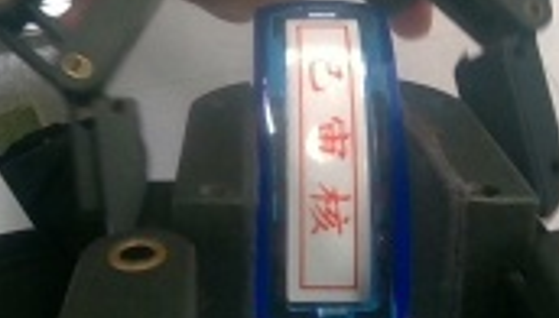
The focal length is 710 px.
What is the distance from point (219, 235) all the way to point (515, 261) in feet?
0.105

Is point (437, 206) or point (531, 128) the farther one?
point (531, 128)

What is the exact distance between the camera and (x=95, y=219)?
14.7 cm

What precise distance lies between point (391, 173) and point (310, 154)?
0.011 metres

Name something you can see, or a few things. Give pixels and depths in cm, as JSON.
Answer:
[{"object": "blue stamp", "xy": [329, 186], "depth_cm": 9.4}]

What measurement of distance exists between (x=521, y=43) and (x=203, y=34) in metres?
0.208

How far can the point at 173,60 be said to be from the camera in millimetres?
335

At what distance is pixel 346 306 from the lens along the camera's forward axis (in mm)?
93

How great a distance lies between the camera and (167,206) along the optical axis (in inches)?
3.34

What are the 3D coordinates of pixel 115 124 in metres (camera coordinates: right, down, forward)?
(-0.035, -0.007, 0.148)

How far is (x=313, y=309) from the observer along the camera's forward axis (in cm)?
9.3

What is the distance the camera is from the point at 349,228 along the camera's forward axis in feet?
0.307

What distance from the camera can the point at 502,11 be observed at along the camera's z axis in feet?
0.511

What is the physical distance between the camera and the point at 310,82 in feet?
0.326

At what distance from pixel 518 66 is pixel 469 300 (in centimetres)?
9.5

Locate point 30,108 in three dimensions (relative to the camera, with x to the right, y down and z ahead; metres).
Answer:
(-0.440, -0.090, 1.233)
